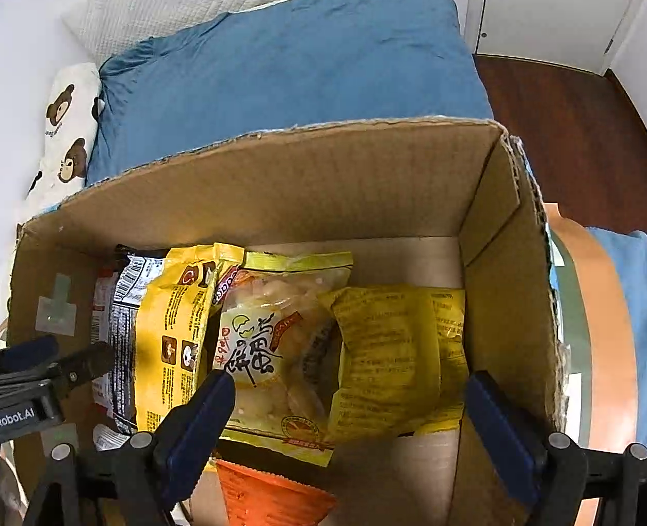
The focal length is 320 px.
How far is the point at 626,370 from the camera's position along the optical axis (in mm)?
125

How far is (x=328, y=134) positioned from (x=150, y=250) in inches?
6.94

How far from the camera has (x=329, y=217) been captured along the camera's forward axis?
16.9cm

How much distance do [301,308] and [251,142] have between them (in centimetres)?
8.5

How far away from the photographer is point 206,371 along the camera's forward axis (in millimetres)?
168

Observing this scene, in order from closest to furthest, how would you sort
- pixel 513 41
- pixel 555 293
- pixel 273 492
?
pixel 555 293, pixel 273 492, pixel 513 41

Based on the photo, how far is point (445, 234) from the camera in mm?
182

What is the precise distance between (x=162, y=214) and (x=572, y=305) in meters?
0.255

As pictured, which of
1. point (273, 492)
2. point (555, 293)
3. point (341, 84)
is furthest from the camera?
point (341, 84)

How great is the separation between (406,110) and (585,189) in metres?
0.968

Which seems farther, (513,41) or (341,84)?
(513,41)

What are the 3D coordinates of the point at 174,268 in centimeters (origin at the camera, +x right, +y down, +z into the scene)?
(-10.2, 0.2, 20.2)

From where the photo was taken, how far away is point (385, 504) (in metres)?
0.154

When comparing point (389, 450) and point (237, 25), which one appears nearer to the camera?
point (389, 450)

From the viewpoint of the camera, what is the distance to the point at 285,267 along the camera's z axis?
0.584 ft

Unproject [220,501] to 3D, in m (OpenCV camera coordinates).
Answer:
(-0.083, 0.174, 0.180)

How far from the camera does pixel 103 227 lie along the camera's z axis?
18.0cm

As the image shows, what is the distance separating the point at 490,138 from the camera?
97 millimetres

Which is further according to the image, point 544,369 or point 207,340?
point 207,340

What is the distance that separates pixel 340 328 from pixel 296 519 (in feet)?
0.360

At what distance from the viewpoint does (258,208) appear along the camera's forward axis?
161mm

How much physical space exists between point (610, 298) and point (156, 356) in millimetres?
301

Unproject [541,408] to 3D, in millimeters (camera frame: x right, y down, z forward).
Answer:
(66, 44, 73)
